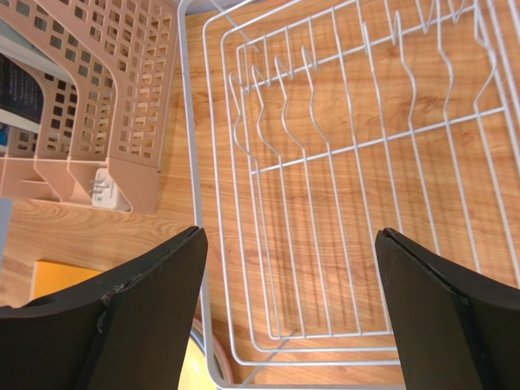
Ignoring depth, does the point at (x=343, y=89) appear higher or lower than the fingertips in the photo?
Higher
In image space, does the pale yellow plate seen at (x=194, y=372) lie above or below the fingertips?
Below
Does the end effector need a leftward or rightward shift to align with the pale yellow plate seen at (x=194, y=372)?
Left
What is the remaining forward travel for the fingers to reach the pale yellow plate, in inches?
0.9 inches
